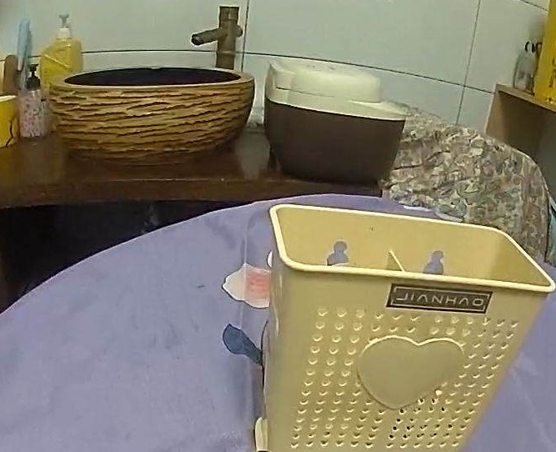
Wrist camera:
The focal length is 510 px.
Query: Checking: how far is point (x=453, y=54) from my camera right now?
Result: 126.2 cm.
Query: Give a pixel on a woven basin, and its distance along the optical axis in centimetres. If something is missing from the image, reply "N/A".
Result: (x=150, y=109), 77.9 cm
Query: Locate the rice cooker and estimate the distance from the camera (centimetres). If something is missing from the image, reply "N/A".
Result: (x=331, y=127), 78.2 cm
Query: What's the spatial distance between point (x=339, y=32) and the cream perforated utensil holder seen at (x=401, y=371)? If something is missing from the image, reply "N/A".
Result: 111.0 cm.
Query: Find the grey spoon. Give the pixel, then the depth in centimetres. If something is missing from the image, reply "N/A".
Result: N/A
